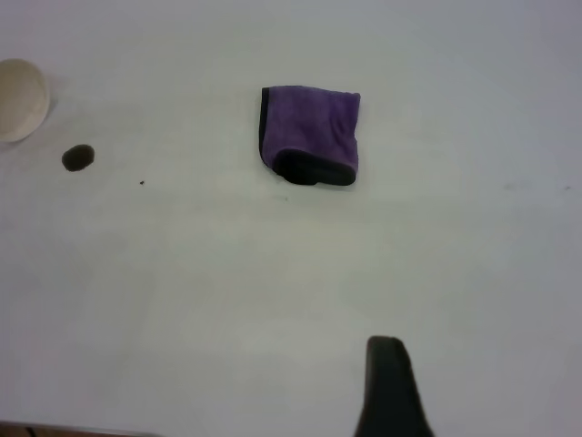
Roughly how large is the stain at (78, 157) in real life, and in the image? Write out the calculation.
Actual size ≈ 3.6 cm
Edge pixels: (63, 165), (94, 149)
Size in pixels = √((94 - 63)² + (165 - 149)²) = 35 px
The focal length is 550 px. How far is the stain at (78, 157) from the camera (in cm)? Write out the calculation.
Distance from the camera = focal length · actual size / size in pixels = 550 · 3.6 / 35 = 56.6 cm
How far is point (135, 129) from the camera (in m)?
0.61
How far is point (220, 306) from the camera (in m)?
0.50
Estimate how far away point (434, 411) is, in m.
0.45
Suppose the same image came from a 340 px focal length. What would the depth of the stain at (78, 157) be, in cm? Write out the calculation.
Distance from the camera = focal length · actual size / size in pixels = 340 · 3.6 / 35 = 35.0 cm
